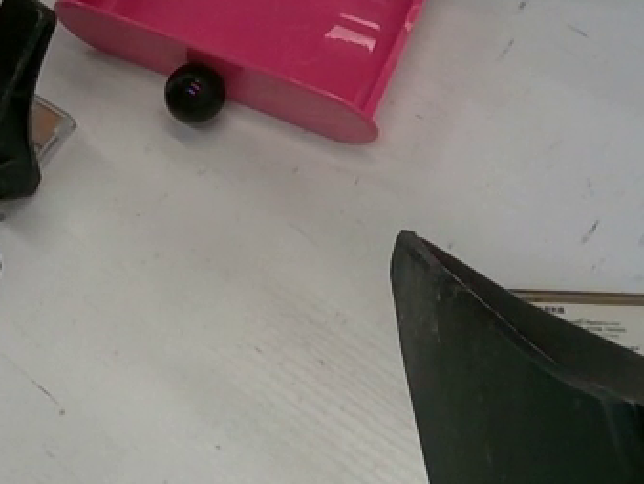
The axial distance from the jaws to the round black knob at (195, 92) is 17 cm.
